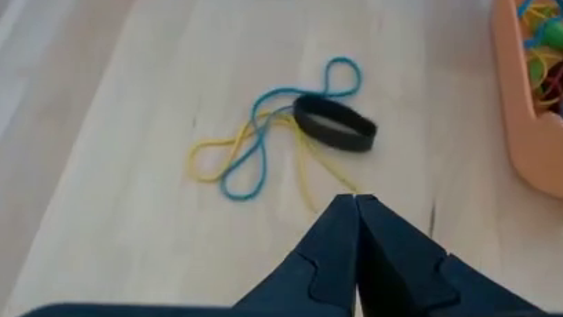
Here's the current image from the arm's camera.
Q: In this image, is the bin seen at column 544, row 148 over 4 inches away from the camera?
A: Yes.
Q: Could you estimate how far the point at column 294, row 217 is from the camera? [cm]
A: ~28.0 centimetres.
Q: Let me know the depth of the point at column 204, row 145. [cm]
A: ~30.0 centimetres.
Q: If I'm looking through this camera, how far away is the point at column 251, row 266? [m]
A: ~0.266 metres.
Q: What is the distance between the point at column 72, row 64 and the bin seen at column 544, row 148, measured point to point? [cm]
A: ~31.9 centimetres.
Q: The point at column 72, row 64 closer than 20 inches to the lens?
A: Yes.
